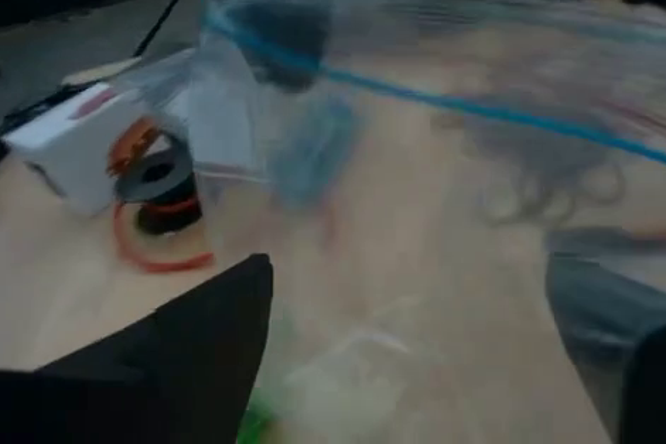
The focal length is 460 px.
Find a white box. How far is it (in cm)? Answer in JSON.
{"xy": [60, 144], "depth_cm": 34.5}
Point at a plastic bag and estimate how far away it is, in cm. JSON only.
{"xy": [463, 126], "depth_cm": 36.9}
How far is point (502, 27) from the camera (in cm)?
49.6
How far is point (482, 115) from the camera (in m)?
0.375
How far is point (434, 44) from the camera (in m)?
0.500
